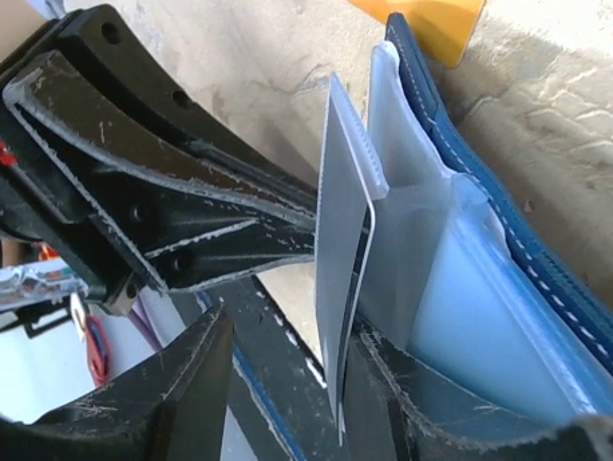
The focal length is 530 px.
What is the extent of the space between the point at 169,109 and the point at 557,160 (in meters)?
0.126

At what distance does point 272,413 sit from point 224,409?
178 millimetres

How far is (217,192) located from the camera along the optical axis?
0.177 m

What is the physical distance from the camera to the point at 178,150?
178 millimetres

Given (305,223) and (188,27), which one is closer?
(305,223)

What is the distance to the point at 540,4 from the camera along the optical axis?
0.129m

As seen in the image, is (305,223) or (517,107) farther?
(305,223)

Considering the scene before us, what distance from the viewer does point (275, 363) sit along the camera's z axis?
0.286 meters

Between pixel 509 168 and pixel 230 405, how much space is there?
10.27 inches

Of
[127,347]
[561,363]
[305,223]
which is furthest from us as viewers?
[127,347]

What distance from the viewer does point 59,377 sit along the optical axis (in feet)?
8.736

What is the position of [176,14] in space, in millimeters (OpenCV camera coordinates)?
(-78, -128, 314)

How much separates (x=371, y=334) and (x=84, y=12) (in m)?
0.147

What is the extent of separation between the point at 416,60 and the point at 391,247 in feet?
0.177

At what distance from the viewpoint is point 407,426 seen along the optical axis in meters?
0.066

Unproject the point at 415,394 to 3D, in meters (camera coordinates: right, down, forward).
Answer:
(0.017, 0.026, 0.082)

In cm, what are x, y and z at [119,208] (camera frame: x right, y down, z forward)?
(-6.7, -0.8, 18.5)

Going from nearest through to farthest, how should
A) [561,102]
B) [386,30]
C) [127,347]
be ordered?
1. [561,102]
2. [386,30]
3. [127,347]

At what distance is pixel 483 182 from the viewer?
129 millimetres

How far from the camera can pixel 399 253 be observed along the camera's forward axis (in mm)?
139

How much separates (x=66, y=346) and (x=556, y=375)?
307.8 cm

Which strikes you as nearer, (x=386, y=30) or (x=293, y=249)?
(x=386, y=30)

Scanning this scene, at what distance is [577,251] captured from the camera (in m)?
0.132
